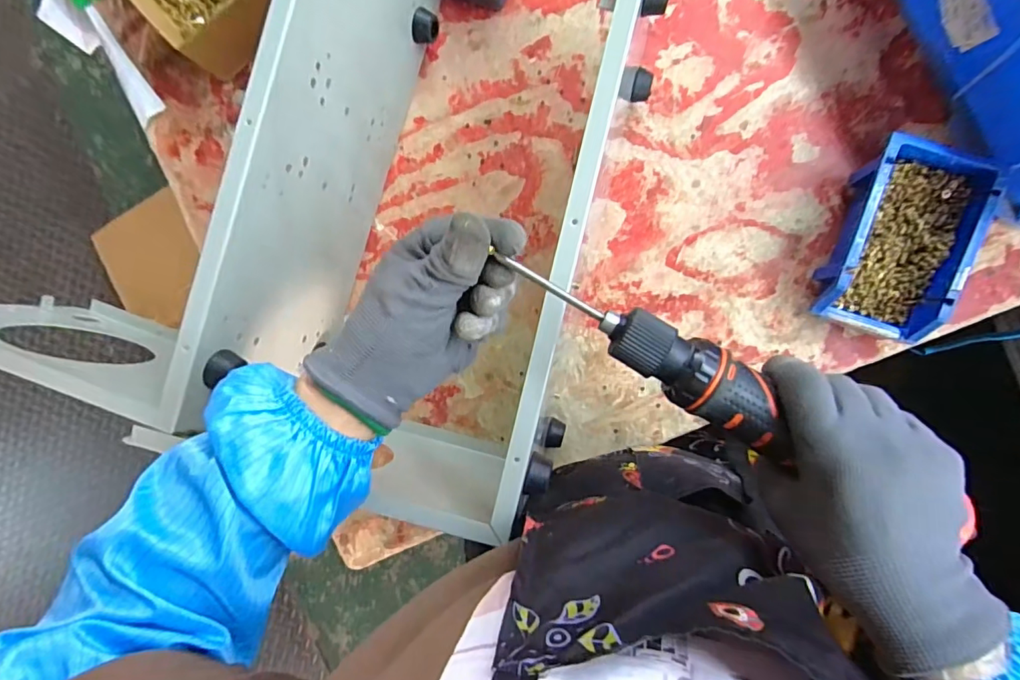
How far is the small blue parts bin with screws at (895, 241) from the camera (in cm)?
45.7
